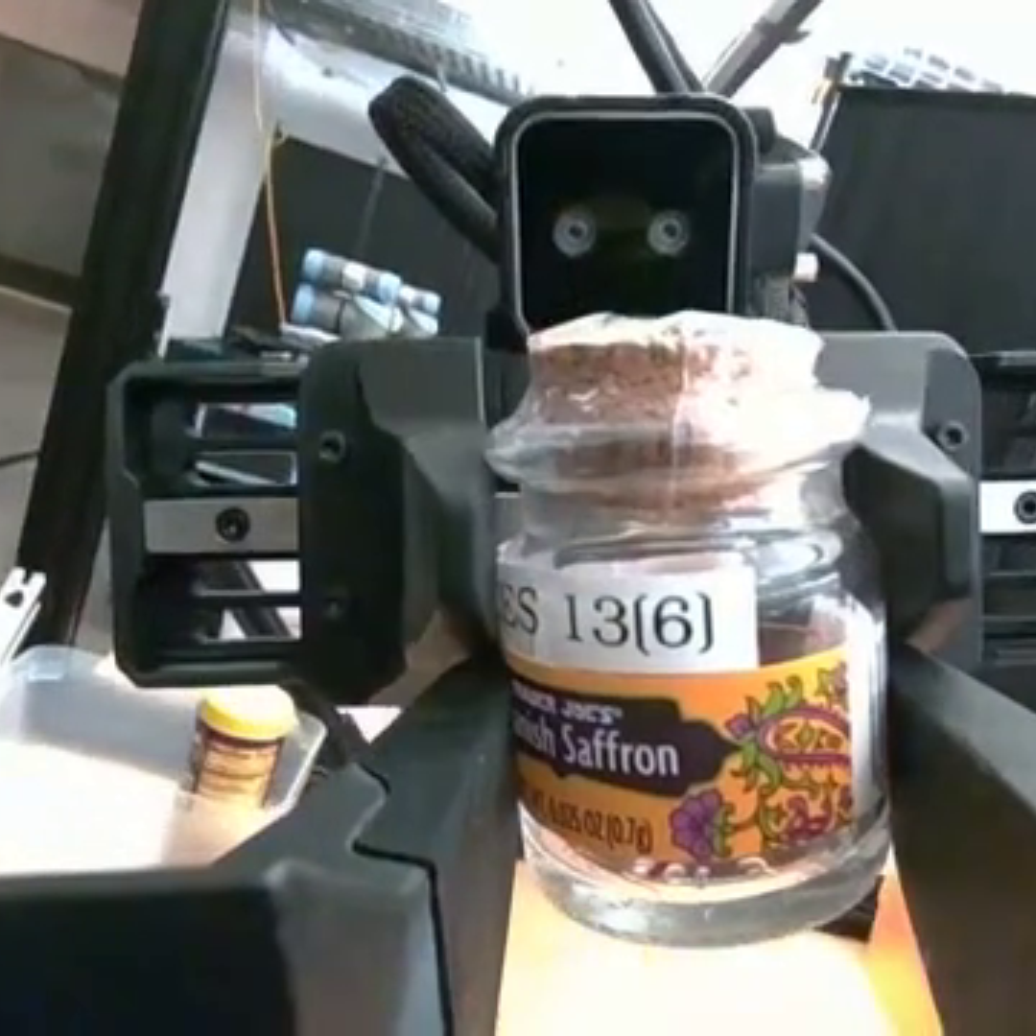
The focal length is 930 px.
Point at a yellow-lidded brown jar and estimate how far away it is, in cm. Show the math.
Position in the image: (243, 715)
Edge pixels: (196, 736), (284, 751)
Size in pixels = sqrt((284 - 196)**2 + (751 - 736)**2) = 89 px
True size ~ 4.5 cm
Distance from the camera = focal length * true size / size in pixels = 930 * 4.5 / 89 = 47.0 cm
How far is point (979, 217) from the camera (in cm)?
132.9
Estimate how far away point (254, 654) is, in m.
0.165
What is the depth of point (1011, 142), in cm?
130.7
